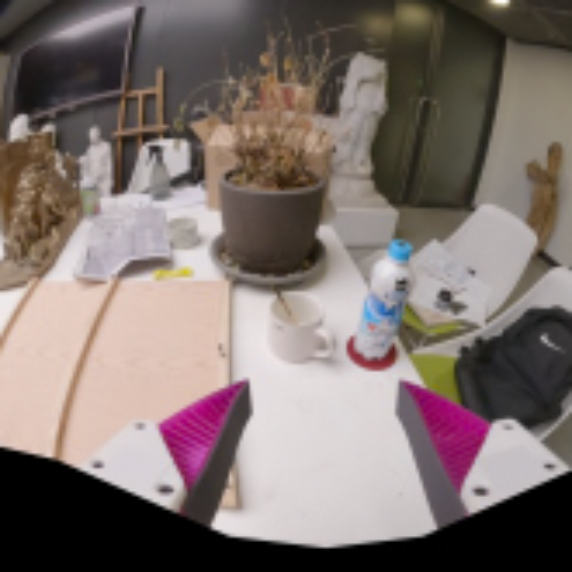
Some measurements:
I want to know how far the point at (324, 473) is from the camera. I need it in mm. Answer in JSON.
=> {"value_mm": 331}
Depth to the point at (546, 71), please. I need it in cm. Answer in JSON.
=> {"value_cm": 168.7}
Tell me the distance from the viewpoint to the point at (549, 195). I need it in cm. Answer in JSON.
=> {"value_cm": 204.0}
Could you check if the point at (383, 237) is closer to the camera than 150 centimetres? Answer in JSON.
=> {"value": false}
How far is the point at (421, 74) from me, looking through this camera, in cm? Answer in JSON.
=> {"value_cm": 239.0}
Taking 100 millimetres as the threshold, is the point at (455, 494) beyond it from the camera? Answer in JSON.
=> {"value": false}
